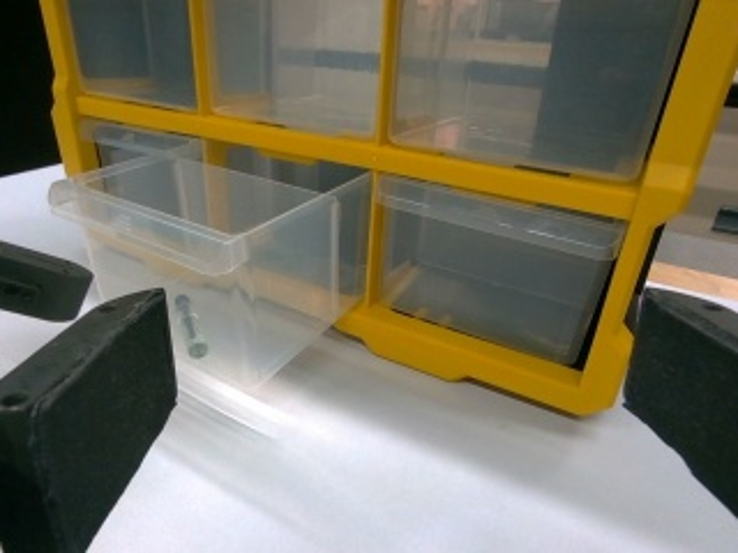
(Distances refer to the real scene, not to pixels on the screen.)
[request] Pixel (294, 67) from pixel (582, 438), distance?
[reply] 9.4 inches
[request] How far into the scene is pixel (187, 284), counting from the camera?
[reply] 8.6 inches
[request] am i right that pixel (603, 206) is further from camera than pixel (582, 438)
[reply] No
